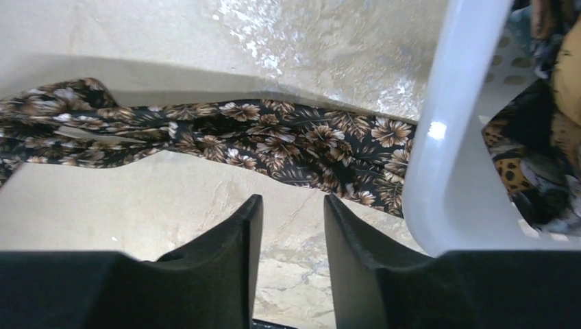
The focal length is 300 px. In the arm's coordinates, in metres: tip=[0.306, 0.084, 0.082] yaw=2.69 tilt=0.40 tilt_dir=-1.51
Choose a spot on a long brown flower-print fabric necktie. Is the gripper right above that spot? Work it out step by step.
Long brown flower-print fabric necktie: at (331, 151)
Spot straight below the gripper: (314, 140)
Gap right in the picture ~ 0.013 m
Gap up in the picture ~ -0.008 m
Picture right, in the arm's axes = (cos(yaw), sin(yaw)) = (cos(2.69), sin(2.69)) = (-0.900, 0.436)
Picture up, in the arm's axes = (-sin(yaw), cos(yaw)) = (-0.436, -0.900)
Move = gap right * picture right + gap up * picture up = 0.013 * (-0.900, 0.436) + (-0.008) * (-0.436, -0.900) = (-0.008, 0.013) m
New position = tip + move = (0.306, 0.084) + (-0.008, 0.013) = (0.298, 0.097) m
Length of the move = sqrt((-0.008)**2 + 0.013**2) = 0.015 m
Lined up (within 0.02 m)? 0.015 < 0.02, so yes
